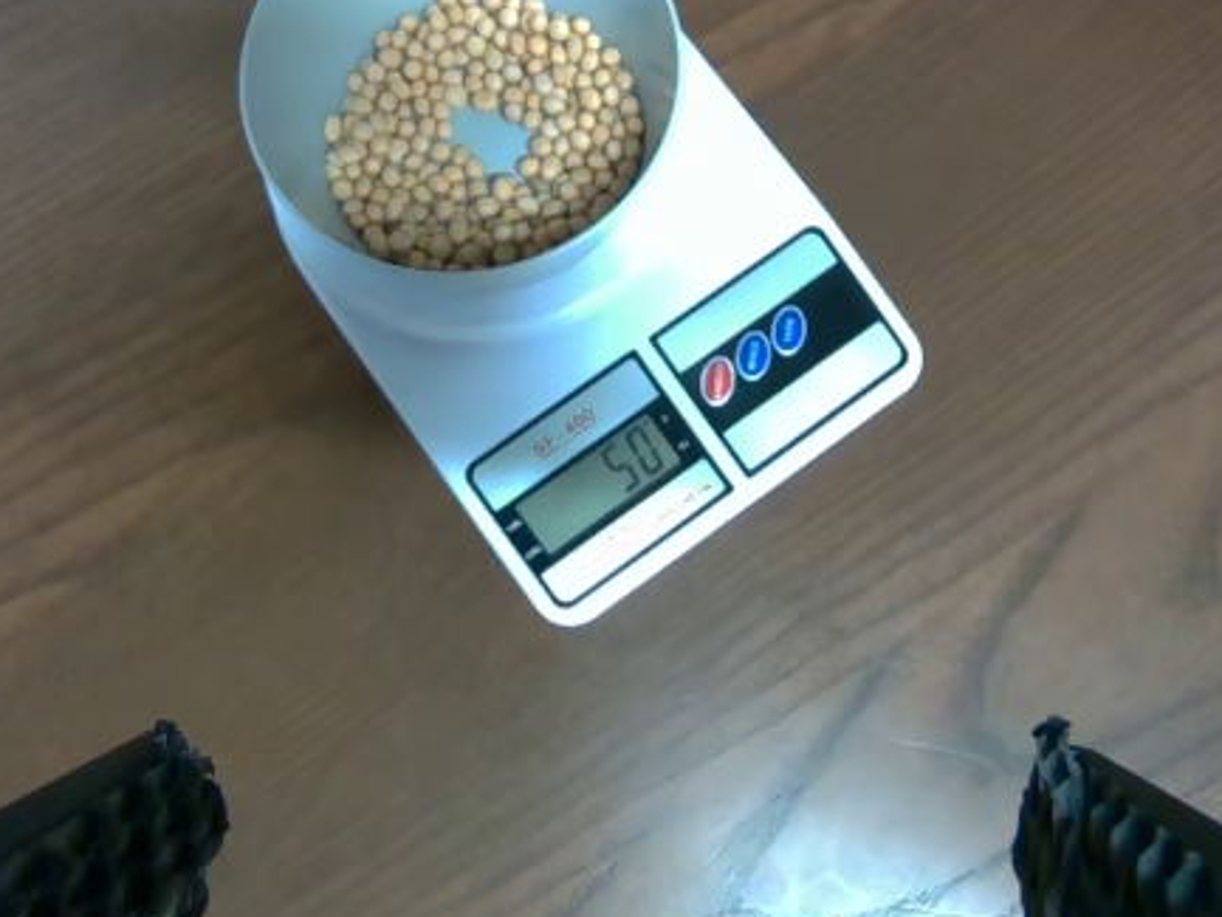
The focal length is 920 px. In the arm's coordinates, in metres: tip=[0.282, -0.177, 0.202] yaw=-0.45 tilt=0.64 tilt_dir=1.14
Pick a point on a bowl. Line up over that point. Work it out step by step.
Bowl: pixel (455, 300)
Spot straight below the gripper: (630, 689)
Error right in the image ≈ -0.050 m
Error up in the image ≈ 0.109 m
Image right, in the arm's axes = (cos(yaw), sin(yaw)) = (cos(-0.45), sin(-0.45)) = (0.900, -0.435)
Image up, in the arm's axes = (-sin(yaw), cos(yaw)) = (0.435, 0.900)
Move = error right * image right + error up * image up = -0.050 * (0.900, -0.435) + 0.109 * (0.435, 0.900) = (0.002, 0.120) m
New position = tip + move = (0.282, -0.177) + (0.002, 0.120) = (0.284, -0.057) m
Length of the move = sqrt(0.002^2 + 0.120^2) = 0.120 m
Lined up before moving (within 0.02 m)? 0.120 >= 0.02, so no
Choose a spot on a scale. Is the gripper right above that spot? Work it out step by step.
Scale: pixel (814, 215)
Spot straight below the gripper: (630, 689)
Error right in the image ≈ 0.058 m
Error up in the image ≈ 0.155 m
Image right, in the arm's axes = (cos(yaw), sin(yaw)) = (cos(-0.45), sin(-0.45)) = (0.900, -0.435)
Image up, in the arm's axes = (-sin(yaw), cos(yaw)) = (0.435, 0.900)
Move = error right * image right + error up * image up = 0.058 * (0.900, -0.435) + 0.155 * (0.435, 0.900) = (0.120, 0.114) m
New position = tip + move = (0.282, -0.177) + (0.120, 0.114) = (0.402, -0.063) m
Length of the move = sqrt(0.120^2 + 0.114^2) = 0.166 m
Lined up (within 0.02 m)? 0.166 >= 0.02, so no
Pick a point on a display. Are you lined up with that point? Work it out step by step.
Display: pixel (625, 464)
Spot straight below the gripper: (630, 689)
Error right in the image ≈ -0.002 m
Error up in the image ≈ 0.071 m
Image right, in the arm's axes = (cos(yaw), sin(yaw)) = (cos(-0.45), sin(-0.45)) = (0.900, -0.435)
Image up, in the arm's axes = (-sin(yaw), cos(yaw)) = (0.435, 0.900)
Move = error right * image right + error up * image up = -0.002 * (0.900, -0.435) + 0.071 * (0.435, 0.900) = (0.029, 0.065) m
New position = tip + move = (0.282, -0.177) + (0.029, 0.065) = (0.311, -0.112) m
Length of the move = sqrt(0.029^2 + 0.065^2) = 0.071 m
Lined up (within 0.02 m)? 0.071 >= 0.02, so no
